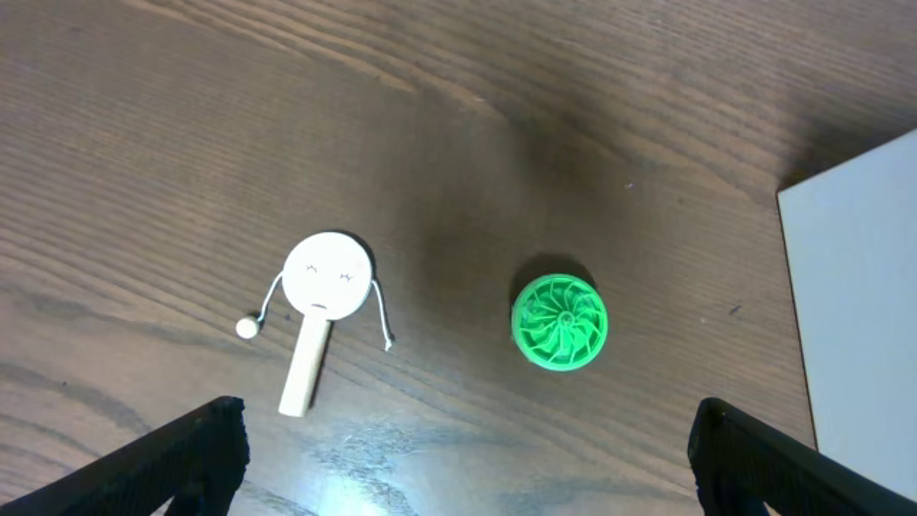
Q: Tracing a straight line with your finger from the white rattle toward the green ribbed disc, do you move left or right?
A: right
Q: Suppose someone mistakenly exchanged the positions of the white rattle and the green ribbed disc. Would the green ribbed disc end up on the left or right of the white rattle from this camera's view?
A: left
